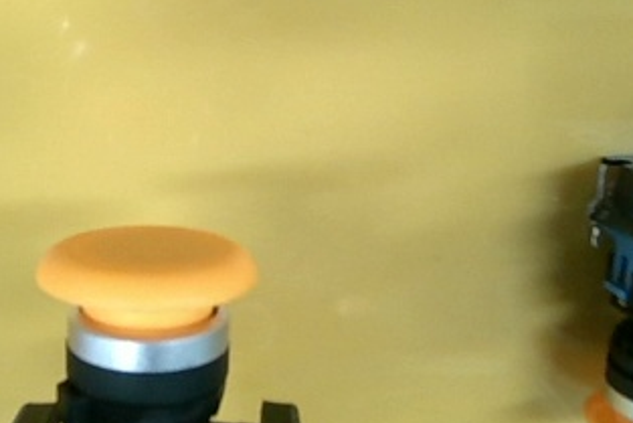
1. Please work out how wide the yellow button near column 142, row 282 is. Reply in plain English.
Something like 0.04m.
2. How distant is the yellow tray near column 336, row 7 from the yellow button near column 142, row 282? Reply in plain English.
Looks like 0.09m.
